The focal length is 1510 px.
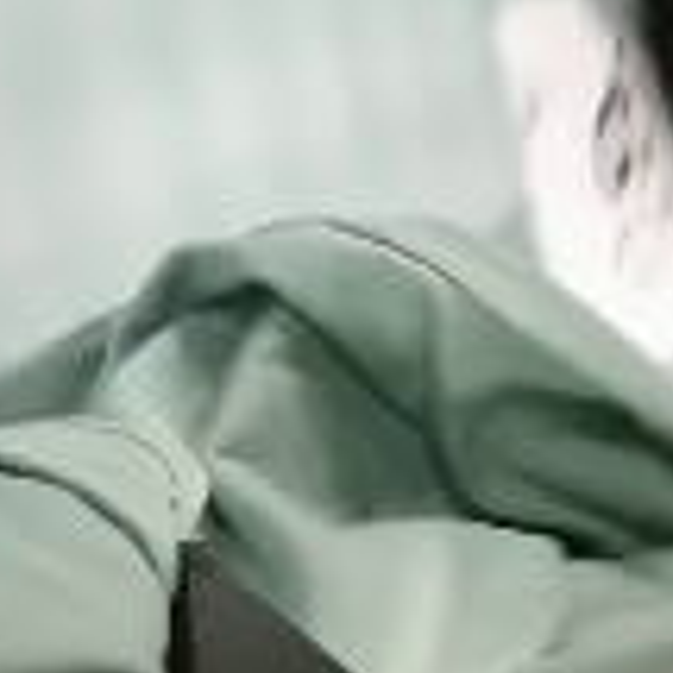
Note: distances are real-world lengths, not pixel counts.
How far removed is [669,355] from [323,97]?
406mm

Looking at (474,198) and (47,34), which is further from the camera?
(474,198)

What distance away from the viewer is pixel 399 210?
0.74 meters

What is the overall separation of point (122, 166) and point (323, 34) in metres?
0.17

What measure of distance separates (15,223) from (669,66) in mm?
678

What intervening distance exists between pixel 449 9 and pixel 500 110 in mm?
70

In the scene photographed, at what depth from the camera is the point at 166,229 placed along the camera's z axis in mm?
589

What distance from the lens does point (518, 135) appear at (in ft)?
2.85

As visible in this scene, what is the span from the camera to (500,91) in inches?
33.56

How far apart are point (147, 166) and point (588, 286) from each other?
0.41 metres

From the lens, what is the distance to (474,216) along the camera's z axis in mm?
808

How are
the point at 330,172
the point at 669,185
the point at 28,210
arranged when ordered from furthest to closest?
the point at 669,185 > the point at 330,172 > the point at 28,210

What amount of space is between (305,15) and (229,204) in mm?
112

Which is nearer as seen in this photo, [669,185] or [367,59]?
[367,59]

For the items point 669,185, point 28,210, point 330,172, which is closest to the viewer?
point 28,210

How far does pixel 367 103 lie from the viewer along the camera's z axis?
2.382 feet

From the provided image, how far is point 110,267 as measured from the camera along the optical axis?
0.56 m

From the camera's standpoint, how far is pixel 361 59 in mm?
724

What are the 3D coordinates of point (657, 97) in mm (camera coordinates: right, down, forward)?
(216, -162, 1059)

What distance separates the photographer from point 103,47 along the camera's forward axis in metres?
0.56

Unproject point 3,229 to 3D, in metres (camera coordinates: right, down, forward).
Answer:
(-0.114, -0.037, 0.512)

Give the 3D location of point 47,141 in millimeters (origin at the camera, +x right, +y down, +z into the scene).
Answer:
(-103, -70, 533)
